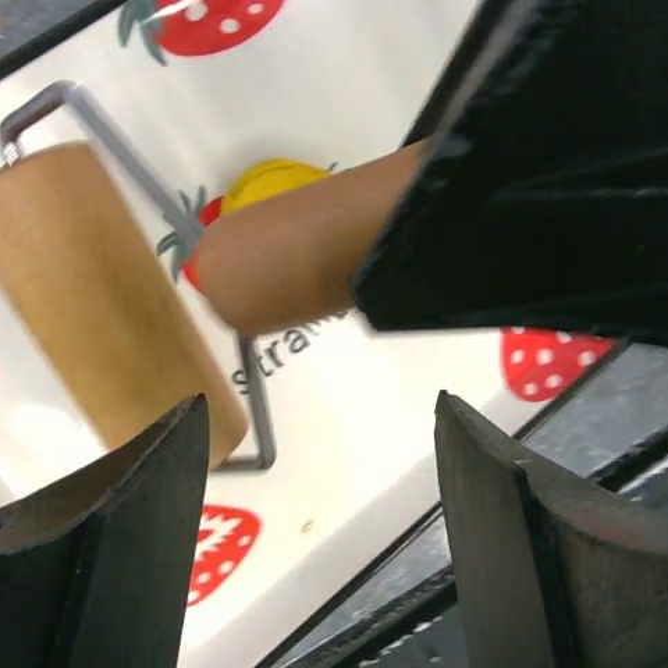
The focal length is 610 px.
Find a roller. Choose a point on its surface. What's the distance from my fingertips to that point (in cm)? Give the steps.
Where the fingertips would meet: at (322, 411), depth ≈ 14.9 cm
Roller: at (86, 298), depth ≈ 14.3 cm
Forward = object depth - fingertip depth = 14.3 - 14.9 = -0.6 cm
Right of the fingertips ≈ -5.6 cm
Down from the fingertips ≈ -2.7 cm
Distance = √(forward² + right² + down²) = √((-0.6)² + (-5.6)² + (-2.7)²) = 6.2 cm
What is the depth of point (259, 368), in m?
0.273
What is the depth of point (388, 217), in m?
0.095
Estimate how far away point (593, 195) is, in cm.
7.7
